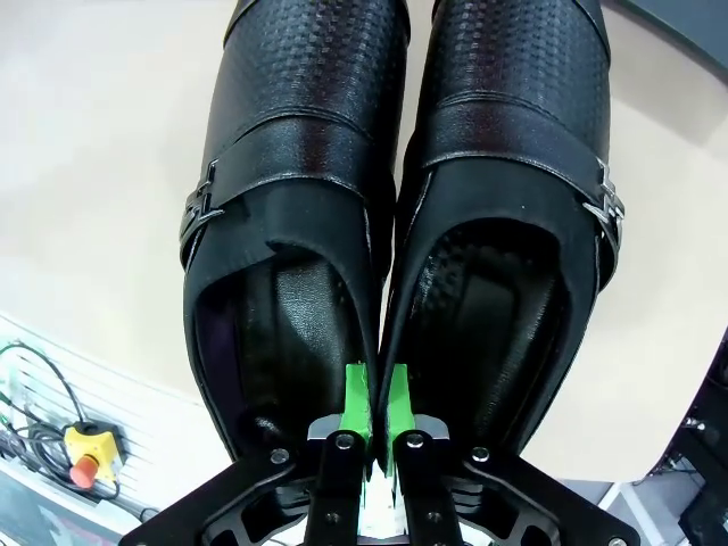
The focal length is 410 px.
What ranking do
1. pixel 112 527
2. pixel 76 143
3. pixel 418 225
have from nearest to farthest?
pixel 418 225, pixel 76 143, pixel 112 527

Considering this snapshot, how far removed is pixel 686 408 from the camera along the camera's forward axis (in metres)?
0.33

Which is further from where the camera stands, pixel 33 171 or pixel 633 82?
pixel 33 171

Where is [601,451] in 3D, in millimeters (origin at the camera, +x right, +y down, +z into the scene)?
(237, 171, 342)

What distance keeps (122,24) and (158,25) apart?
1.59 inches

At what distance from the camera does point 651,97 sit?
25.3 cm

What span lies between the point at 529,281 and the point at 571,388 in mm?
262

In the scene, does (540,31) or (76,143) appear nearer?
(540,31)

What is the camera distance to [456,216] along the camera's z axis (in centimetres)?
11.1

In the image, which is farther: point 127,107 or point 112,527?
point 112,527

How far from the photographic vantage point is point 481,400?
13.3 cm

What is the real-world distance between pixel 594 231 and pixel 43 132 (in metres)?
0.42

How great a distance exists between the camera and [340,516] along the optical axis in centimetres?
8.3

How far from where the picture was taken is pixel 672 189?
0.27 metres

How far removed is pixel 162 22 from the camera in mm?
257

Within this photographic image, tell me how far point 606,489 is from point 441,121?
6.060 ft

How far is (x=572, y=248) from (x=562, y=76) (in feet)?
0.21

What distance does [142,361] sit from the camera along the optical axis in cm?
33.4

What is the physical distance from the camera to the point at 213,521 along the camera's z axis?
0.275 ft

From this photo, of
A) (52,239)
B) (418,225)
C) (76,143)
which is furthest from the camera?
(52,239)

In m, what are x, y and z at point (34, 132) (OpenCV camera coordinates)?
(-0.313, -0.141, 0.282)

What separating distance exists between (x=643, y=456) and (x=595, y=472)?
0.06 m

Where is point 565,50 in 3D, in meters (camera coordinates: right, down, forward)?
(0.073, -0.084, 0.121)
